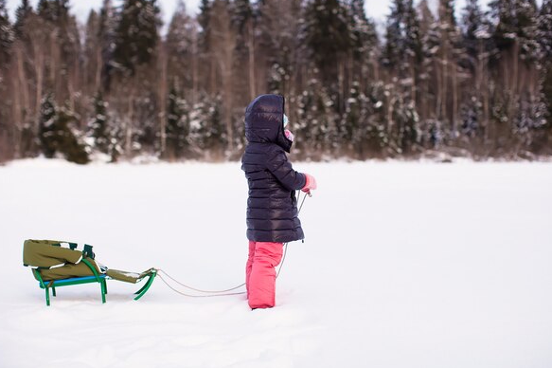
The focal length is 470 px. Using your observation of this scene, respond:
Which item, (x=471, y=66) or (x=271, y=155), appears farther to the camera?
(x=471, y=66)

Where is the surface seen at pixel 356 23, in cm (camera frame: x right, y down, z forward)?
(601, -1198, 3461)

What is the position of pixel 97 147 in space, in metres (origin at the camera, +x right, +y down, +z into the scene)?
(-9.88, -2.03, 26.00)

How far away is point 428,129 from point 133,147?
59.9ft

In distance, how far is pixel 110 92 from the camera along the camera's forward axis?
34271 millimetres

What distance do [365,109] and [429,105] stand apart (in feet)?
28.3

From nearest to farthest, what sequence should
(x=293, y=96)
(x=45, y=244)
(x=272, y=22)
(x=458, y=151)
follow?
1. (x=45, y=244)
2. (x=458, y=151)
3. (x=293, y=96)
4. (x=272, y=22)

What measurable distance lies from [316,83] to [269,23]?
316 inches

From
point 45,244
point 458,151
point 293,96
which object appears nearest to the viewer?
point 45,244

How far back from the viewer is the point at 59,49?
1283 inches

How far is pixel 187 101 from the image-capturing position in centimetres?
2971

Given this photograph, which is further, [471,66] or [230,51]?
[471,66]

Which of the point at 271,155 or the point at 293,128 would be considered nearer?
the point at 271,155

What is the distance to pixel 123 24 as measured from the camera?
35.3m

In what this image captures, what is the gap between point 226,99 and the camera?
29036 millimetres

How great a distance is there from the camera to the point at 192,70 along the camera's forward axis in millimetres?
33945

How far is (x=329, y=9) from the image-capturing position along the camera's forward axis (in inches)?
1301

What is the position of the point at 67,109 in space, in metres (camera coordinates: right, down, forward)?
(-11.31, -4.04, 25.48)

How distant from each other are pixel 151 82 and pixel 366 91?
14251 millimetres

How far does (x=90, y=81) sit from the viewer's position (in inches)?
1399

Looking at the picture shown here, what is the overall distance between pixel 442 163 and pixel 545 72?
11.9 meters

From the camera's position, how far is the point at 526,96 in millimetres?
29949

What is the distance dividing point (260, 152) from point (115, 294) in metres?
1.56
